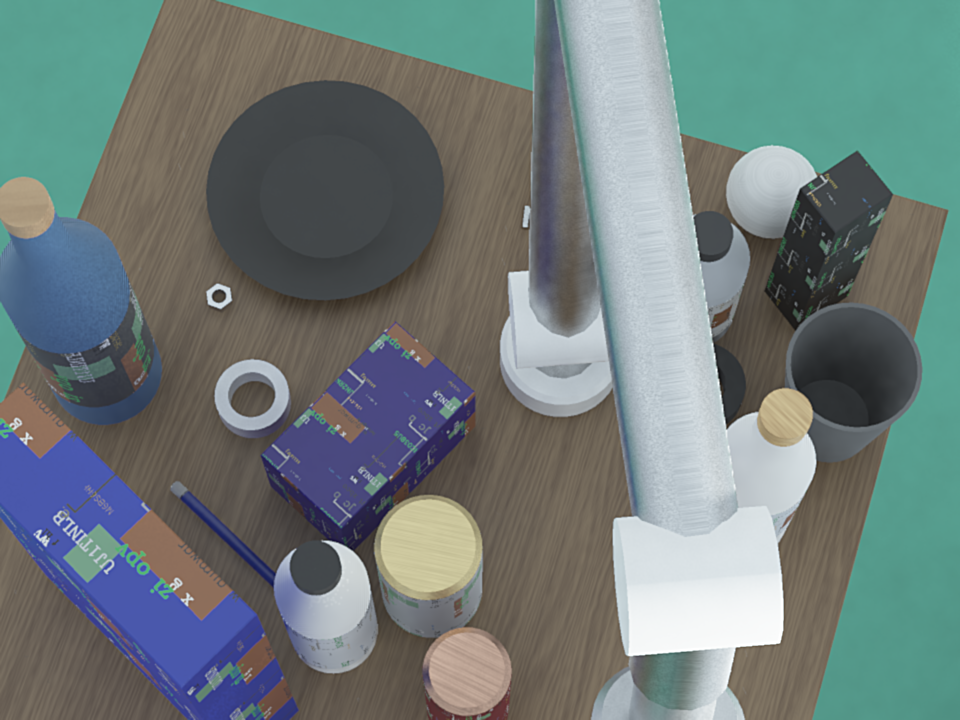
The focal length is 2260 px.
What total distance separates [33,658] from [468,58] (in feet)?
3.91

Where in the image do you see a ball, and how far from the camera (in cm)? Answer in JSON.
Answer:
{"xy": [767, 189], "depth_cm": 152.0}

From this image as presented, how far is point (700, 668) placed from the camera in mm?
1023

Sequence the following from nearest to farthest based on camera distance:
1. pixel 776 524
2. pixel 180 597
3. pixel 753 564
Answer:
pixel 753 564
pixel 180 597
pixel 776 524

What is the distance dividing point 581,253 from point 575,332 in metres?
0.11

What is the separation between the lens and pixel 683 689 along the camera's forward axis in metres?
1.04

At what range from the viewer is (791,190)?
1520 millimetres

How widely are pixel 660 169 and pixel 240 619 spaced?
35.1 cm

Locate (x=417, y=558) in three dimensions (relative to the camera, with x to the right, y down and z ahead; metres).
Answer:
(-0.038, 0.121, 1.376)

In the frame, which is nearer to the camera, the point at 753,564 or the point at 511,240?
the point at 753,564

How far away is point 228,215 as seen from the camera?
156.4 cm

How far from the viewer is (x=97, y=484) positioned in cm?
121.1

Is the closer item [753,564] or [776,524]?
[753,564]

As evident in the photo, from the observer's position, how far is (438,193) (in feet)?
5.14

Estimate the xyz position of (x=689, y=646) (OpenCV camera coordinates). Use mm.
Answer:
(93, 127, 998)

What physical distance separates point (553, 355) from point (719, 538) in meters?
0.46

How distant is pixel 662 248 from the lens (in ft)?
3.30

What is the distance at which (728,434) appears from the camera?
54.17 inches
